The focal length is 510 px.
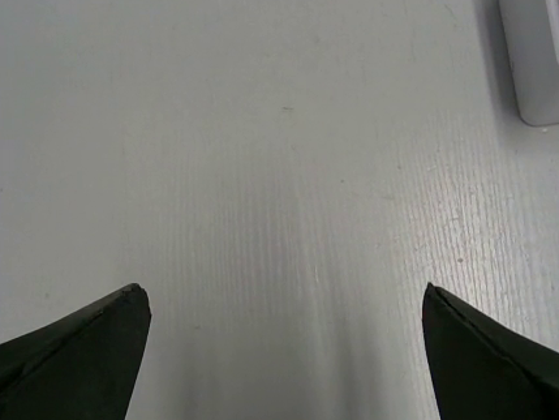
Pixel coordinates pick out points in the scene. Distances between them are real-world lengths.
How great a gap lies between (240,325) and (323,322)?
0.163 feet

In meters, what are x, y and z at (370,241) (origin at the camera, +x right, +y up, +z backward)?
(0.053, -0.019, -0.296)

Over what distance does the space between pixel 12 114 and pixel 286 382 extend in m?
0.260

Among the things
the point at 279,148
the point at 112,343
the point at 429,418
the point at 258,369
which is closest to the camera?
the point at 112,343

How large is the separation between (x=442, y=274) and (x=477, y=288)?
21 millimetres

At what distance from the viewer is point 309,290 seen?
29.7 centimetres

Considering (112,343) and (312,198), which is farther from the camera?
(312,198)

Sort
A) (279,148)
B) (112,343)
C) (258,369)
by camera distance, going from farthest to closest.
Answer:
(279,148) → (258,369) → (112,343)

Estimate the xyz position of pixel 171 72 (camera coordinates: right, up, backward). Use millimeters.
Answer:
(-71, 90, -344)

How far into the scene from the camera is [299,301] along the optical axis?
0.297m

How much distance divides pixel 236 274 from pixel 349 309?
0.071 metres

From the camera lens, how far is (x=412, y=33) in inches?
12.49

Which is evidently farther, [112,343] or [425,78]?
[425,78]

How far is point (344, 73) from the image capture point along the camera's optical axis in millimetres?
320

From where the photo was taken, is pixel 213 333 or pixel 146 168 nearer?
pixel 213 333

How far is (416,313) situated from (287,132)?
0.134 m

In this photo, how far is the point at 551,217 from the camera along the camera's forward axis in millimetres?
279

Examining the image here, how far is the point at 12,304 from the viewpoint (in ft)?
1.092

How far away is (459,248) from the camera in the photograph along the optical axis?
28.5cm

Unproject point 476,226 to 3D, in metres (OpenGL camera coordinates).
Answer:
(0.113, -0.009, -0.286)

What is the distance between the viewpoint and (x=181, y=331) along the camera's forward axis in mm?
307

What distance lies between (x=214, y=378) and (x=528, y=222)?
202 millimetres

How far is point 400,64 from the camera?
1.032ft
